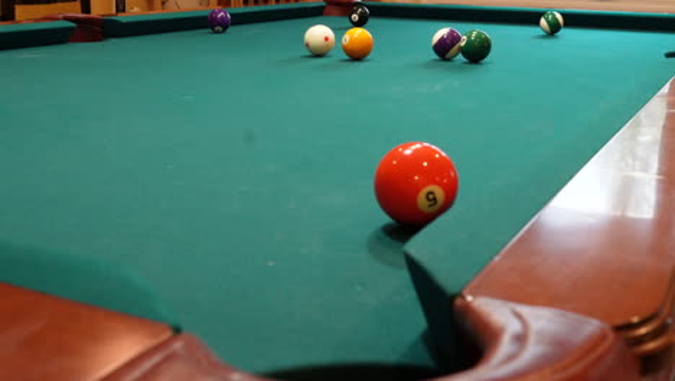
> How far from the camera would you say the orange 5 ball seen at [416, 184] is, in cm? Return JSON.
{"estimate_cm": 79.4}
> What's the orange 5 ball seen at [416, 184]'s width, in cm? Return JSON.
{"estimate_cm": 5.7}
